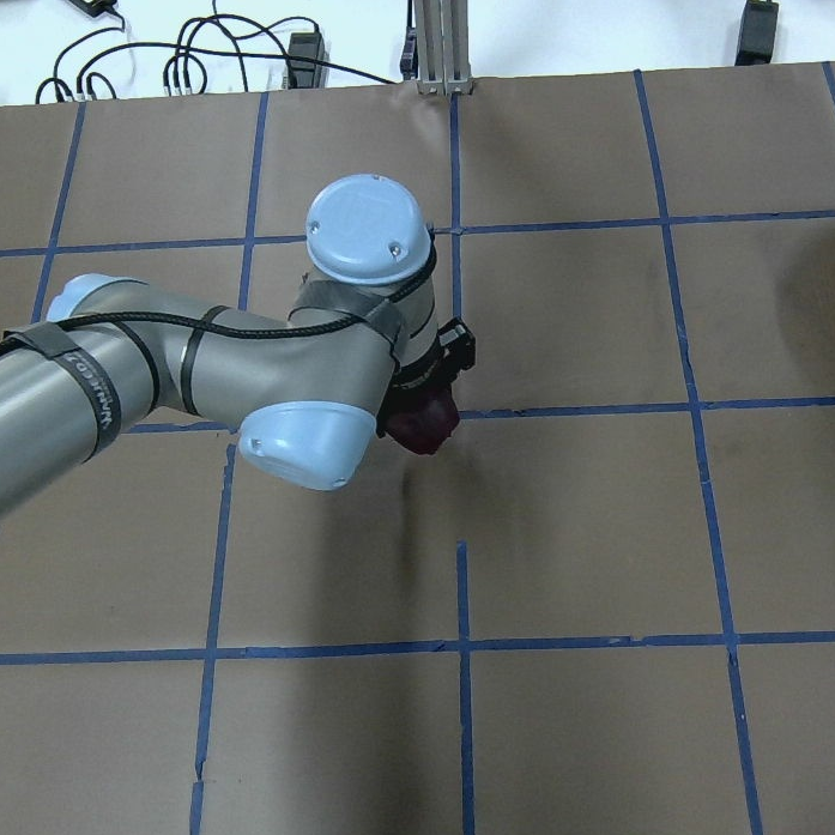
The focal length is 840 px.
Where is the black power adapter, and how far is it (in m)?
(758, 26), 1.158 m
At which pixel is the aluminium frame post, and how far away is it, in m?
(443, 61), 1.022 m
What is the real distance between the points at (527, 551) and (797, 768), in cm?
30.0
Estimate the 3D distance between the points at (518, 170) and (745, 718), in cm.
65.3
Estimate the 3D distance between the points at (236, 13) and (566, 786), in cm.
115.7
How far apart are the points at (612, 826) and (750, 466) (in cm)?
36.6
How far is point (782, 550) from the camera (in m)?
0.81
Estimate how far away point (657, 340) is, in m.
0.91
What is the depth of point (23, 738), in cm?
77.2
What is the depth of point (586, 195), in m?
0.99
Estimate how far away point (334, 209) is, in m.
0.52
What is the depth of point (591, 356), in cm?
90.4
